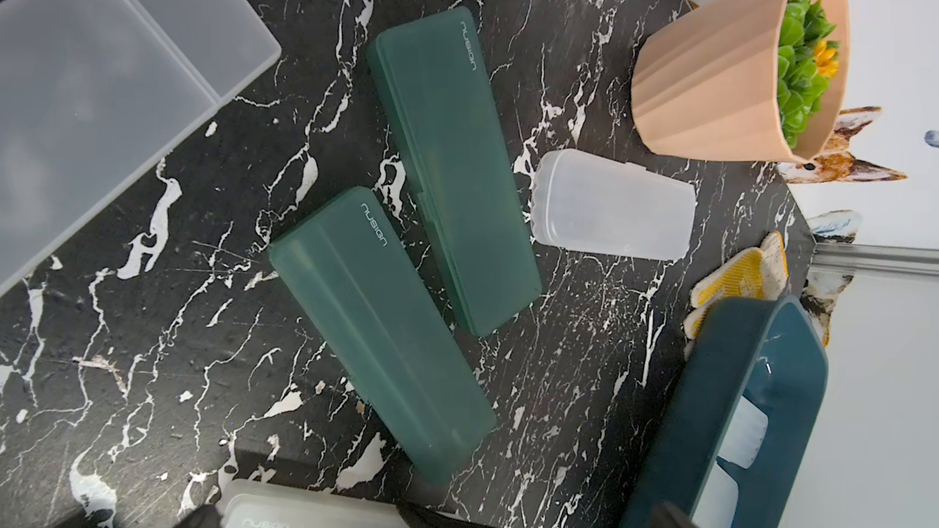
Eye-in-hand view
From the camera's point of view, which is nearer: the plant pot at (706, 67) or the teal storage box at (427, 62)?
The teal storage box.
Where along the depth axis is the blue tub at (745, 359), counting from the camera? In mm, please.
~451 millimetres.
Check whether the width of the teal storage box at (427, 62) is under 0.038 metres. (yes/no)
No.
